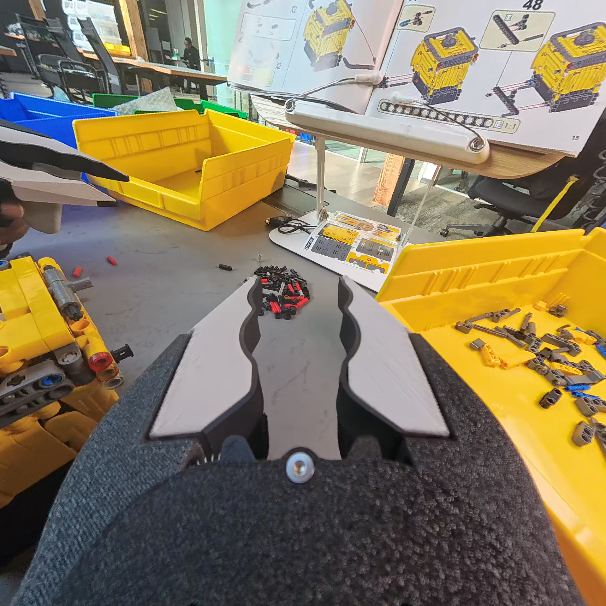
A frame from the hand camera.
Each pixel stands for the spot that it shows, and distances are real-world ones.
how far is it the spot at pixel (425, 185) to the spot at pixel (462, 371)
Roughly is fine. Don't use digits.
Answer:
Three hundred seventy-nine centimetres
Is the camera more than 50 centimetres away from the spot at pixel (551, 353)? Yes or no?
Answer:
No
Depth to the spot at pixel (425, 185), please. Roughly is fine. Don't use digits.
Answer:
Three hundred thirty-five centimetres
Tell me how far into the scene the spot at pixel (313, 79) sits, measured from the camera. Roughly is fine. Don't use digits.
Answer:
Twenty-six centimetres
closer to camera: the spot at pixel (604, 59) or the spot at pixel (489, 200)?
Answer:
The spot at pixel (604, 59)
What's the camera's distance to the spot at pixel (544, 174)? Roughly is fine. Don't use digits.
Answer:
One hundred sixty-one centimetres
